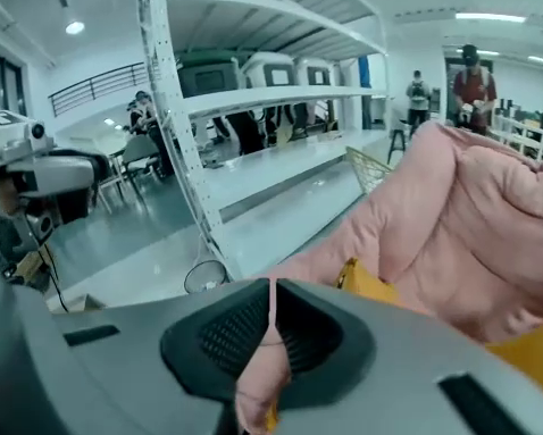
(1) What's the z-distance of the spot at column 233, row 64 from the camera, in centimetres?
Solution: ~56.5 cm.
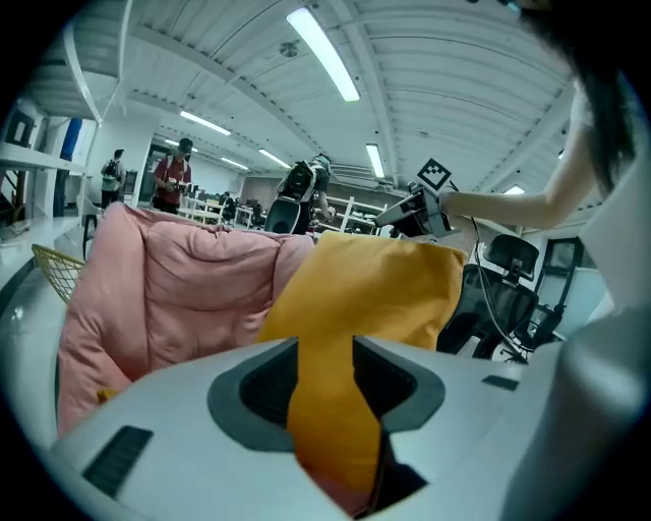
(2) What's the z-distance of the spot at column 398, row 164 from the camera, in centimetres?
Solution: ~294.0 cm.
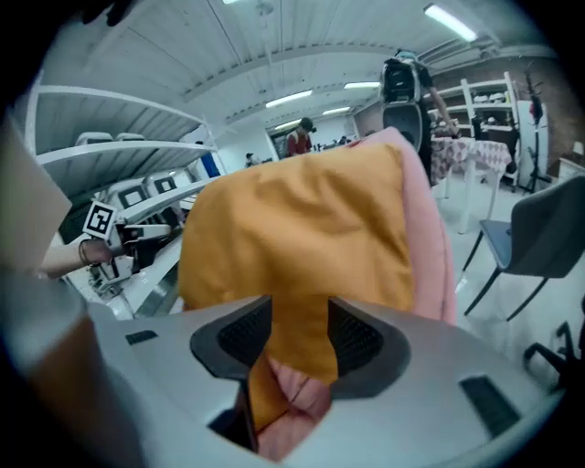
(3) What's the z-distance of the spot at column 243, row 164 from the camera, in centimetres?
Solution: ~483.8 cm.
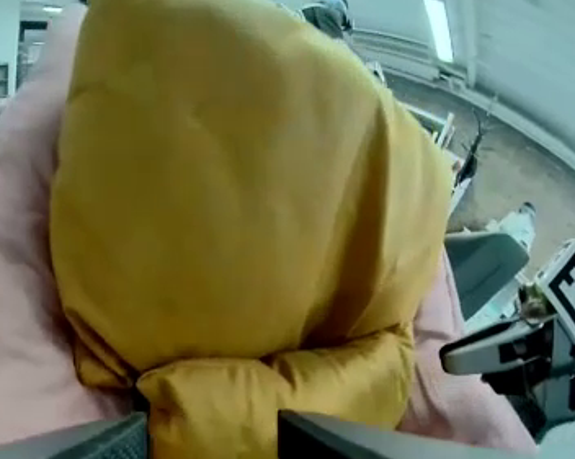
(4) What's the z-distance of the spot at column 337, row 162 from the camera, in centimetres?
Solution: ~20.2 cm.
